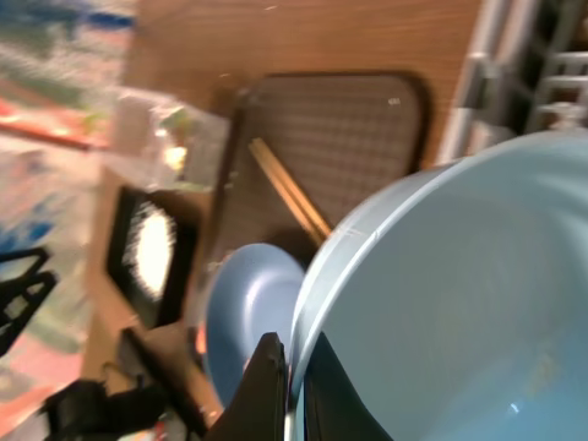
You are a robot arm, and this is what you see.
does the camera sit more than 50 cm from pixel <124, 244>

yes

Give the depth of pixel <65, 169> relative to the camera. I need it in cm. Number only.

96.1

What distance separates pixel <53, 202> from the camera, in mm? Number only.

965

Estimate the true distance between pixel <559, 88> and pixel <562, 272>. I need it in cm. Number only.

18.0

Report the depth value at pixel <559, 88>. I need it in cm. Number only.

26.7

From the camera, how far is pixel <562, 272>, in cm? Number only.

14.8

